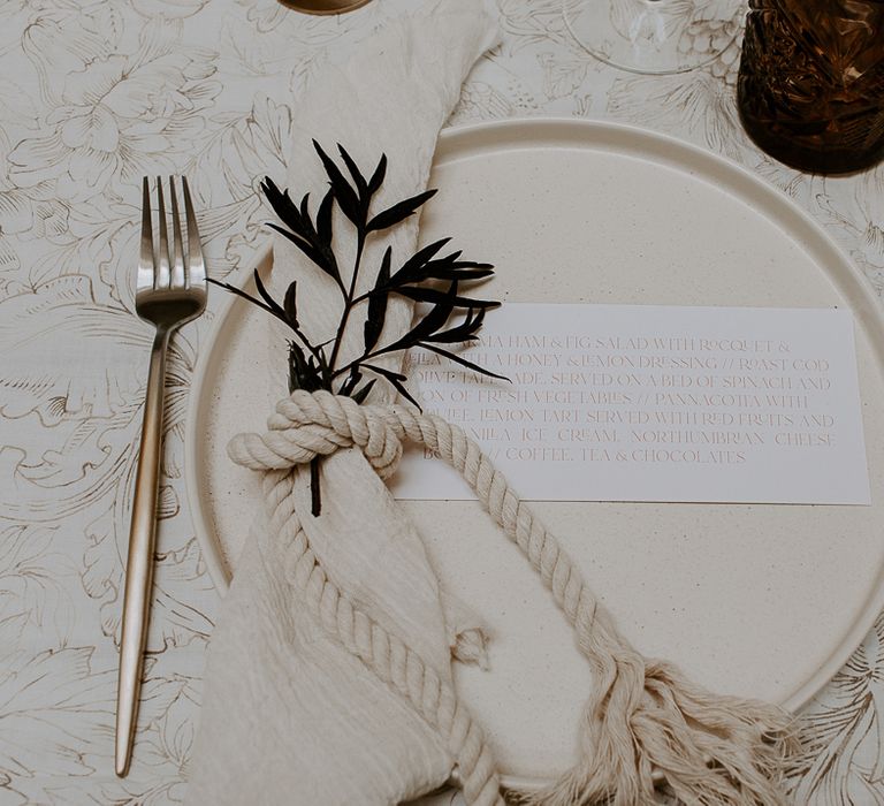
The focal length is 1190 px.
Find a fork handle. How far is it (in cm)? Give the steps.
Pixel: (139, 556)
Edges: (122, 774), (160, 328)
Size in the image = √((160 - 122)² + (774 - 328)²) = 448 px
Real size ≈ 15.1 cm
Distance = focal length × real size / size in the image = 1190 × 15.1 / 448 = 40.1 cm
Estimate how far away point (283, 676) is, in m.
0.361
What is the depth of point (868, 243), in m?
0.461
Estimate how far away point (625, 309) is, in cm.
43.6
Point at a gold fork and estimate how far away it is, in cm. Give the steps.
Pixel: (166, 314)
Edges: (120, 775), (170, 176)
Size in the image = √((170 - 120)² + (775 - 176)²) = 601 px
Real size ≈ 21.3 cm
Distance = focal length × real size / size in the image = 1190 × 21.3 / 601 = 42.2 cm
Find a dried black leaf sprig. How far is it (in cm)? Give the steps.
Pixel: (404, 282)
Edges: (314, 141), (418, 407)
Size in the image = √((418 - 314)² + (407 - 141)²) = 286 px
Real size ≈ 10.0 cm
Distance = focal length × real size / size in the image = 1190 × 10.0 / 286 = 41.6 cm
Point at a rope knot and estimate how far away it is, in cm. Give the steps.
Pixel: (319, 433)
Edges: (231, 440), (393, 428)
Size in the image = √((393 - 231)² + (440 - 428)²) = 162 px
Real size ≈ 5.2 cm
Distance = focal length × real size / size in the image = 1190 × 5.2 / 162 = 38.2 cm
